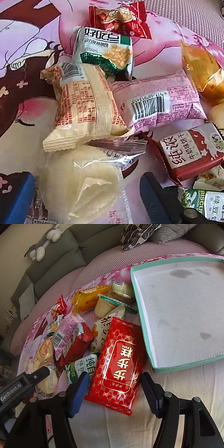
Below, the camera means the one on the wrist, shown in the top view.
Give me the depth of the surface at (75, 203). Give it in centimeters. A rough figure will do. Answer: 11 cm
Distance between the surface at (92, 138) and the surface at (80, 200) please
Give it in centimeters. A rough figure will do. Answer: 4 cm
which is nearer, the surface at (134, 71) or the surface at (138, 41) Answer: the surface at (134, 71)
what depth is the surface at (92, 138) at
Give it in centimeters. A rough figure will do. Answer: 13 cm
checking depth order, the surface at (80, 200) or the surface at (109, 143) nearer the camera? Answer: the surface at (80, 200)
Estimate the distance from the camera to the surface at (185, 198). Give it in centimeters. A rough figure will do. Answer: 13 cm
